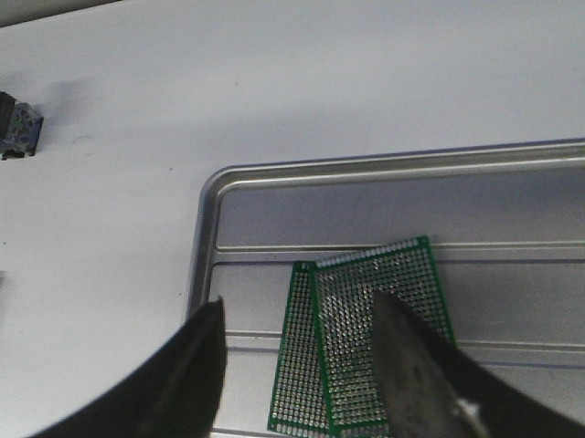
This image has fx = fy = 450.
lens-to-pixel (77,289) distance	272 millimeters
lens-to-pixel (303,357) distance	218 millimeters
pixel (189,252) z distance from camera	261 millimeters
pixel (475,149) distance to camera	225 millimeters
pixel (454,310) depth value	207 millimeters
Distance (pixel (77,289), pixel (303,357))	146 millimeters
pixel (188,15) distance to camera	330 millimeters
